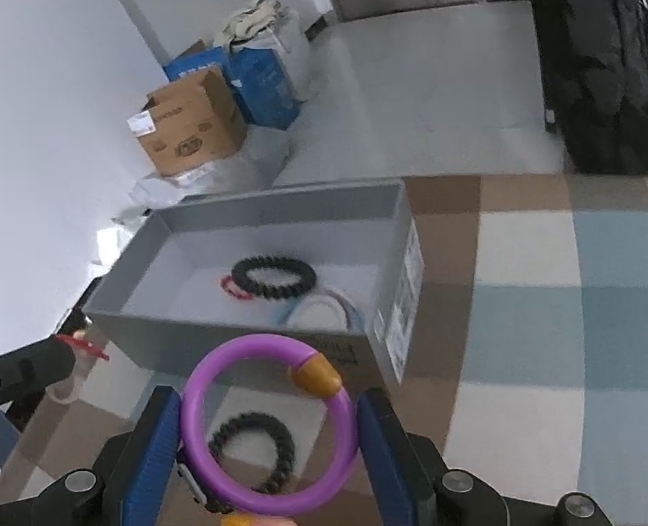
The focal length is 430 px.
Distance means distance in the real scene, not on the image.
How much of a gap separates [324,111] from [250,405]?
1344mm

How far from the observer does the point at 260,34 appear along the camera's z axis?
1.282 meters

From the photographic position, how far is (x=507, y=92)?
1169 millimetres

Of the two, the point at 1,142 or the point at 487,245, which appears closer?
the point at 487,245

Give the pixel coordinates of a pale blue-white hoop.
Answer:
(319, 314)

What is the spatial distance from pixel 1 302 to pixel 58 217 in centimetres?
26.8

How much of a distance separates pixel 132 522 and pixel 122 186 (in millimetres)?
1223

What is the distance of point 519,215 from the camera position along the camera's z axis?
0.254 meters

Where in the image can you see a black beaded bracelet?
(274, 279)

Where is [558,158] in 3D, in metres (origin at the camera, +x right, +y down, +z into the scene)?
(0.562, -0.251, 0.893)

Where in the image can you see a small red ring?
[232, 289]

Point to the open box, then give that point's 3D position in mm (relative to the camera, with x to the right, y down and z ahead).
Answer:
[260,220], at (-39, -27, 265)

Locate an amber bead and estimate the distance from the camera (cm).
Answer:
(317,376), 11.2 cm

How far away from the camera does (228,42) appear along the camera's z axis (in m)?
1.289

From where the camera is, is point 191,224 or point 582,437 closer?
point 582,437

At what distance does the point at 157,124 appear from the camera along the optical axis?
3.460 ft

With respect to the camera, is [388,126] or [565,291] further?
[388,126]

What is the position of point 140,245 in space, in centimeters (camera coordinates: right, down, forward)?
(-12.3, -1.3, 27.3)

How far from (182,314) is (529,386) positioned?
0.224 meters

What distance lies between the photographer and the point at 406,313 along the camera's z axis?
0.690 ft

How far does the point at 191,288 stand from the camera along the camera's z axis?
0.995ft

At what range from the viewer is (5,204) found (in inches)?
32.10
